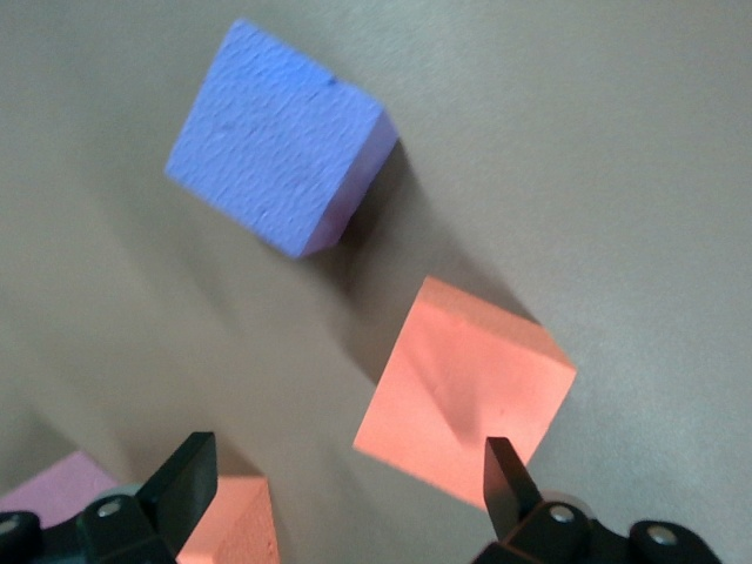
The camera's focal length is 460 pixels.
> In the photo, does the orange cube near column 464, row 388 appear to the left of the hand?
No
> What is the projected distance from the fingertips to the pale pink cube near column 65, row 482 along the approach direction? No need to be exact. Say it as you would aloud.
Seven centimetres
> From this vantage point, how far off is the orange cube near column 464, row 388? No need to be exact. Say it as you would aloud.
Sixteen centimetres
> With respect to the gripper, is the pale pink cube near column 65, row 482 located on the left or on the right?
Left
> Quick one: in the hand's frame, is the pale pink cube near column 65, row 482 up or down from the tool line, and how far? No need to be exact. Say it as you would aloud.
Five centimetres down
